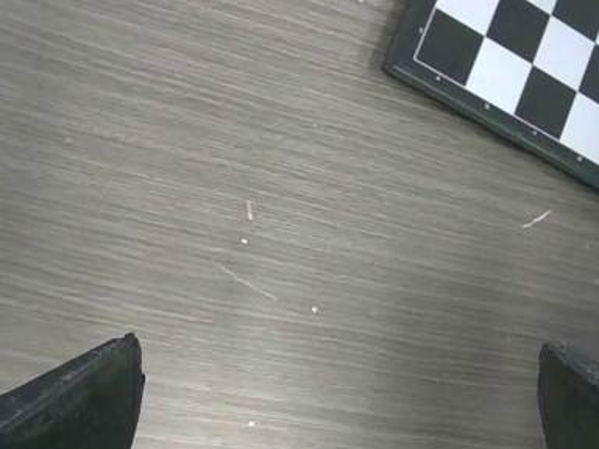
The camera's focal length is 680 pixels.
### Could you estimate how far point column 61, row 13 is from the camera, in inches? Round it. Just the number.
15

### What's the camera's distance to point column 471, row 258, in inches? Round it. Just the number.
16

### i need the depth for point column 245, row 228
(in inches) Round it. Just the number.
15

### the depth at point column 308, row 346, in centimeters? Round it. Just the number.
38

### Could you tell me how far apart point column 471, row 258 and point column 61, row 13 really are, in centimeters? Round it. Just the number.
27

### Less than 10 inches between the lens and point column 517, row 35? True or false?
False.

